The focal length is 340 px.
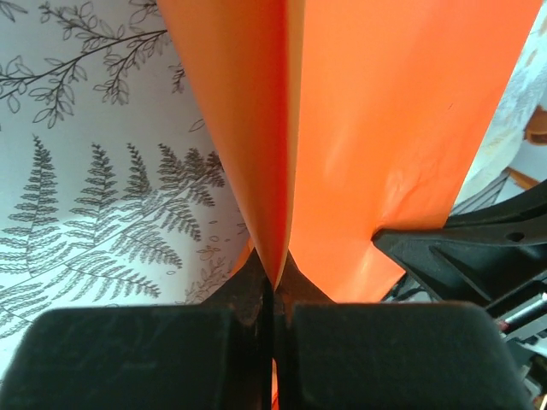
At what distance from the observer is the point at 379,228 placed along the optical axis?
8.84 inches

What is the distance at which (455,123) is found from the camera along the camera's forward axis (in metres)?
0.207

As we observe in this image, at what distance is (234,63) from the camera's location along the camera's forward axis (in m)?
0.099

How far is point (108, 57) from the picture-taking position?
111 mm

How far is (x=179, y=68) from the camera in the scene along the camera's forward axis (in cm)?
12.8

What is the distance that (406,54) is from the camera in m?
0.170

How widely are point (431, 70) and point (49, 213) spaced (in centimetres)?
19.8

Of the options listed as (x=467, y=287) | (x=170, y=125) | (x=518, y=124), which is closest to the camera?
(x=170, y=125)

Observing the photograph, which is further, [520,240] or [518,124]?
[518,124]

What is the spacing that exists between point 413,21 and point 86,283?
0.643ft

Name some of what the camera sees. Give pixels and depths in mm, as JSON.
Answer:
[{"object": "paper", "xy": [385, 129], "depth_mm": 187}]

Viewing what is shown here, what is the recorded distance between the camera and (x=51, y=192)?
120mm

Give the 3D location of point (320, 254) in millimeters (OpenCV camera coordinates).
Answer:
(31, 30, 206)

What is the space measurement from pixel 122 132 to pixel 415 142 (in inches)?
6.45

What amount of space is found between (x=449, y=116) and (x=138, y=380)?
0.734 ft

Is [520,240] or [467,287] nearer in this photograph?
[520,240]

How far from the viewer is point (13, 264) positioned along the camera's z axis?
0.123 meters

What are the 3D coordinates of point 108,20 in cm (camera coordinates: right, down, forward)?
(-5.1, -5.9, 10.6)
